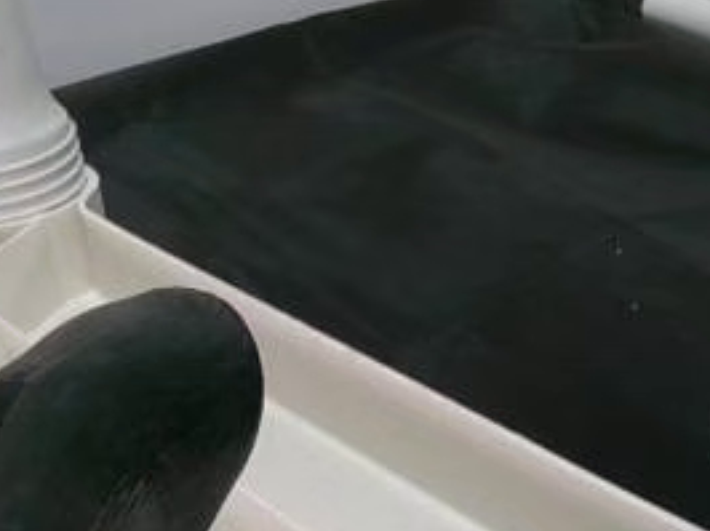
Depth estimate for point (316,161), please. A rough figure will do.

54 centimeters

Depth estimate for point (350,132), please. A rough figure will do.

57 centimeters

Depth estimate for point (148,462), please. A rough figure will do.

8 centimeters

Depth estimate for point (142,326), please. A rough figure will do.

9 centimeters

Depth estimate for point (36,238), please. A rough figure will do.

39 centimeters

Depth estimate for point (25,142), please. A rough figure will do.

39 centimeters

